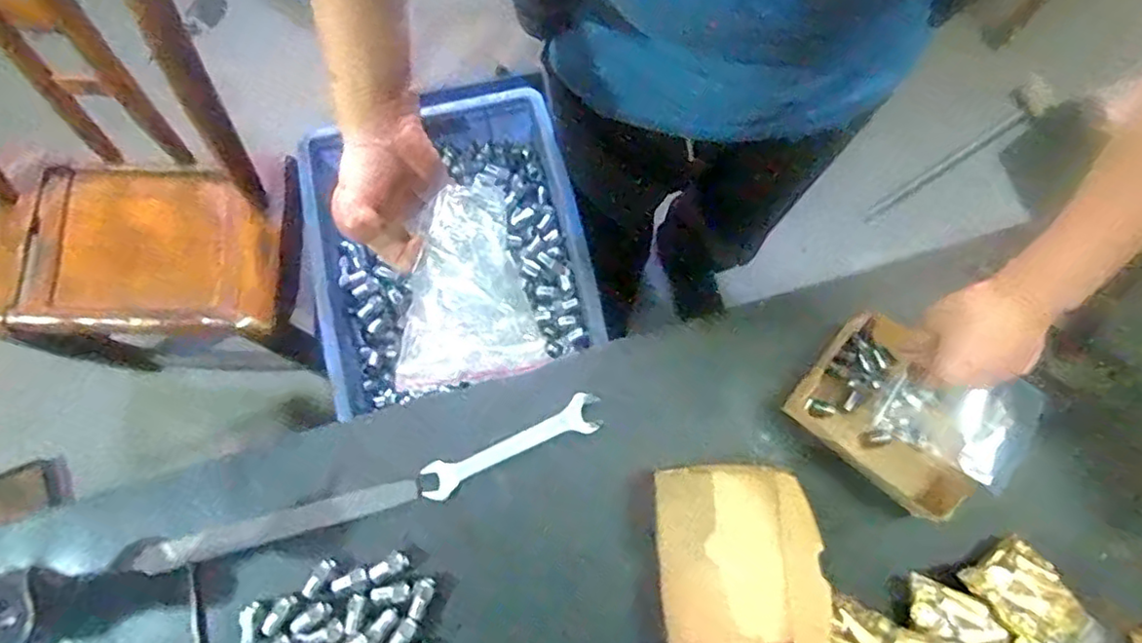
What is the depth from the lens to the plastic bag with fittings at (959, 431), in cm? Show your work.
Opposite edges: (890, 372), (1030, 446)
Actual size across the line of sight ≈ 14.3 cm
Apparent size = √((1030 - 890)² + (446 - 372)²) = 158 px
Focal length ≈ 640 px
Distance from the camera = focal length · actual size / apparent size = 640 · 14.3 / 158 = 57.9 cm
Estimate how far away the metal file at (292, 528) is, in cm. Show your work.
Opposite edges: (129, 566), (419, 487)
Actual size across the line of sight ≈ 27.7 cm
Apparent size = √((419 - 129)² + (566 - 487)²) = 301 px
Distance from the camera = focal length · actual size / apparent size = 640 · 27.7 / 301 = 58.9 cm
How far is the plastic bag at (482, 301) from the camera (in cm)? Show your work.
Opposite edges: (475, 182), (474, 382)
Actual size across the line of sight ≈ 13.3 cm
Apparent size = √((475 - 474)² + (382 - 182)²) = 200 px
Distance from the camera = focal length · actual size / apparent size = 640 · 13.3 / 200 = 42.6 cm
